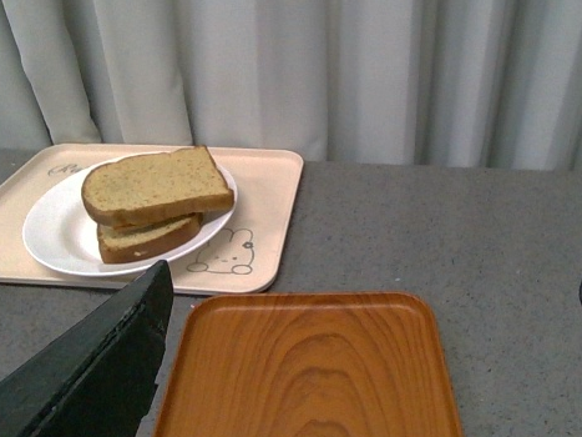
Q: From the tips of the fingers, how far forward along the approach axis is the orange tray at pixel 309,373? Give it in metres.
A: 0.183 m.
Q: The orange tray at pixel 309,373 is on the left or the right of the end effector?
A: Left.
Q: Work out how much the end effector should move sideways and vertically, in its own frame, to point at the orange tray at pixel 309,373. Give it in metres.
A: Left 0.022 m and down 0.278 m.
